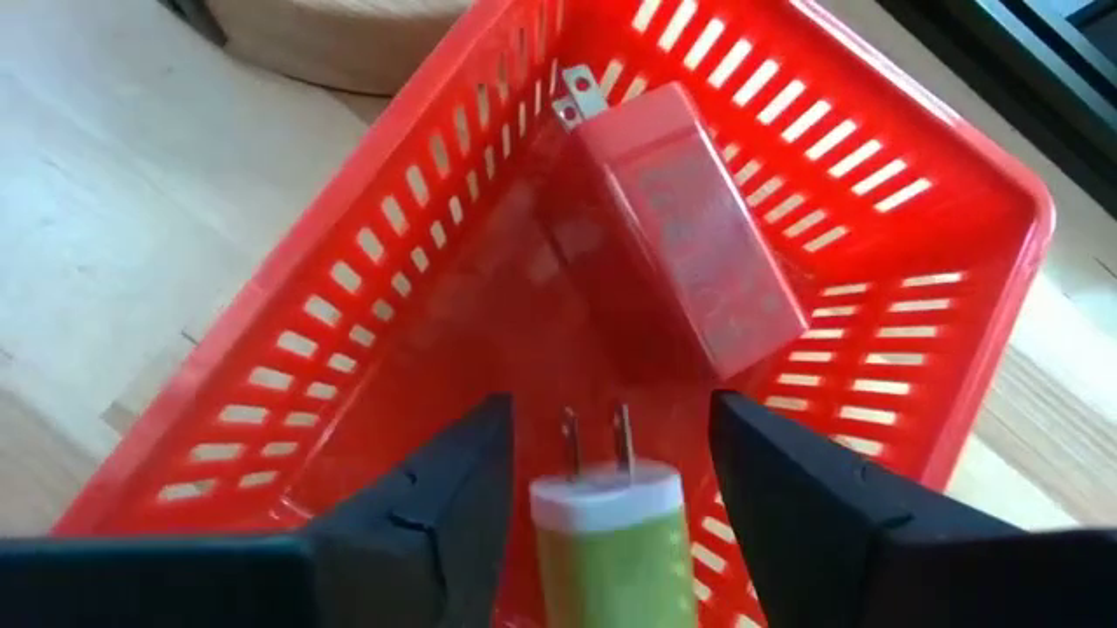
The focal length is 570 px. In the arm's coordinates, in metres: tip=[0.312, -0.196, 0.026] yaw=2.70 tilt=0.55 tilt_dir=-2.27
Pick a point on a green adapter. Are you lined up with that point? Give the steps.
Green adapter: at (604, 534)
Where the gripper would land: (590, 411)
Gap right in the picture ≈ -0.003 m
Gap up in the picture ≈ -0.024 m
Picture right, in the arm's axes = (cos(yaw), sin(yaw)) = (cos(2.70), sin(2.70)) = (-0.904, 0.427)
Picture up, in the arm's axes = (-sin(yaw), cos(yaw)) = (-0.427, -0.904)
Move = gap right × picture right + gap up × picture up = -0.003 × (-0.904, 0.427) + (-0.024) × (-0.427, -0.904) = (0.013, 0.020) m
Target = tip + move = (0.312, -0.196) + (0.013, 0.020) = (0.325, -0.176) m
Distance to move = √(0.013² + 0.020²) = 0.024 m
Lined up (within 0.02 m)? 0.024 ≥ 0.02, so no
